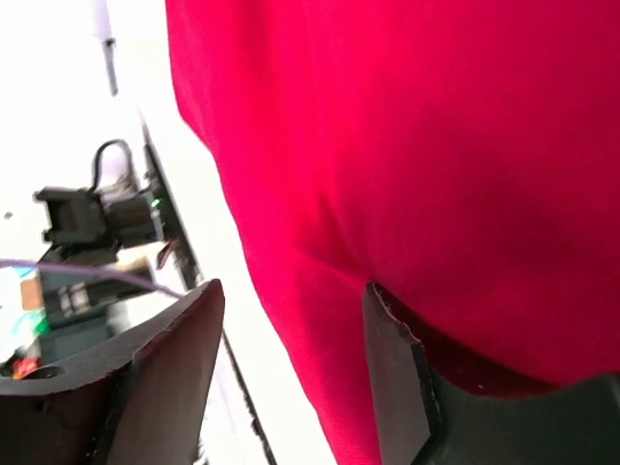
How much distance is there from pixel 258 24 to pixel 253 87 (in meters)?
0.02

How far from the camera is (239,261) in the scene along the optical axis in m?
0.31

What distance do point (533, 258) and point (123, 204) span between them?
1.716ft

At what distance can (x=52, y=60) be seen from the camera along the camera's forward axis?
27.17 inches

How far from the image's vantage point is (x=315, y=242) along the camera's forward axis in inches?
5.86

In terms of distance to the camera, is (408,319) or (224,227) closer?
(408,319)

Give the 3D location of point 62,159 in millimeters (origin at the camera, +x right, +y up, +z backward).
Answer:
(-454, 135, -823)

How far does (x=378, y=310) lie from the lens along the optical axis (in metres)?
0.12

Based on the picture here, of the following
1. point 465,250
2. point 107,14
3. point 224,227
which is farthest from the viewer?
point 107,14

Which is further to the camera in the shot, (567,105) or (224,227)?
(224,227)

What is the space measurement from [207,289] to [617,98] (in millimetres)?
106

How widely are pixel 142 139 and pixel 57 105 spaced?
0.754 feet

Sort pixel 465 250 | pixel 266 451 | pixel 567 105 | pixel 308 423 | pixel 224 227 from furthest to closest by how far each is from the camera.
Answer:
1. pixel 266 451
2. pixel 224 227
3. pixel 308 423
4. pixel 465 250
5. pixel 567 105

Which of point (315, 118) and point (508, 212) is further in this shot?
point (315, 118)

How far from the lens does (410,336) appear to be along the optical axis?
0.313ft

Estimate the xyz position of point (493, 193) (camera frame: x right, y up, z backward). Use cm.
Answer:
(3.7, 0.8, -9.1)

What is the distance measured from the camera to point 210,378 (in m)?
0.13

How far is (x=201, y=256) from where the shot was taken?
0.44 m

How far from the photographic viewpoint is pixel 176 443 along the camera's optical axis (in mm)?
97

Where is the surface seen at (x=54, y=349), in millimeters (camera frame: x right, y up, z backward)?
(-1322, -606, -2302)

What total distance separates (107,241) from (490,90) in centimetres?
51.3

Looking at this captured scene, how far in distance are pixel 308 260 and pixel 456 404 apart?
0.310 feet

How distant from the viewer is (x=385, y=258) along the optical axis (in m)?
0.12
